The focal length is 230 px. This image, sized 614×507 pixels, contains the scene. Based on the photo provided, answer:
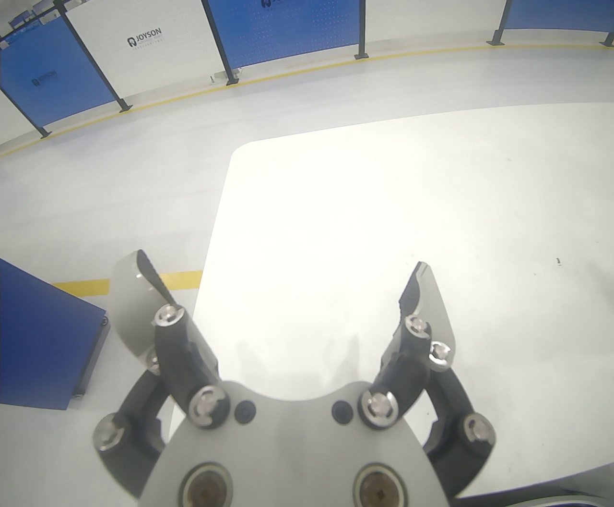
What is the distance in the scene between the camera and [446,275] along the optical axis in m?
0.285

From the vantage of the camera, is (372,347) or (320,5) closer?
(372,347)

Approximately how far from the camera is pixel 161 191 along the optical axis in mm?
1647

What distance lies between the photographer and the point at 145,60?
2440 mm

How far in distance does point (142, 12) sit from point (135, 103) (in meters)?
1.066

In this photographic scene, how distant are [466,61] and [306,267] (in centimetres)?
306.1

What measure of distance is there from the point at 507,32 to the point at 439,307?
3.825 m

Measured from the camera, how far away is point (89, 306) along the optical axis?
3.297 ft

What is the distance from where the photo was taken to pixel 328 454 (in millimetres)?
50

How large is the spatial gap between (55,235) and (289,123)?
6.500 ft

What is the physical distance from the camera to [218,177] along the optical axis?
1620 mm

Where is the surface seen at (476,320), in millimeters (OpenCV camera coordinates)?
(200, 75, 250)

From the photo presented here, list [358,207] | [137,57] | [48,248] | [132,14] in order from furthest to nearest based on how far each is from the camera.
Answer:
[137,57], [132,14], [48,248], [358,207]

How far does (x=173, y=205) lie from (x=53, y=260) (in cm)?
88.0

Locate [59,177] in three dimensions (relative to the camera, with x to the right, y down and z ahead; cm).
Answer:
(-234.4, -74.0, 208.9)

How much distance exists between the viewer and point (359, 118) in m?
1.754

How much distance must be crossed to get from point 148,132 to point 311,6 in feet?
6.650

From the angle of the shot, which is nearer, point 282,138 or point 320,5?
point 282,138

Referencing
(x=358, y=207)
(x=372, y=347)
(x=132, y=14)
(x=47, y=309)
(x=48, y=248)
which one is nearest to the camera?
(x=372, y=347)

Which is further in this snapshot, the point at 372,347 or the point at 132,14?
the point at 132,14

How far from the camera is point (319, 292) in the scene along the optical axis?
300 mm

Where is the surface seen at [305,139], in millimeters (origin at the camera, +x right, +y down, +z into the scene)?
(16, -255, 512)

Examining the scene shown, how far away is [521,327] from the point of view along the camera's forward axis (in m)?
0.237
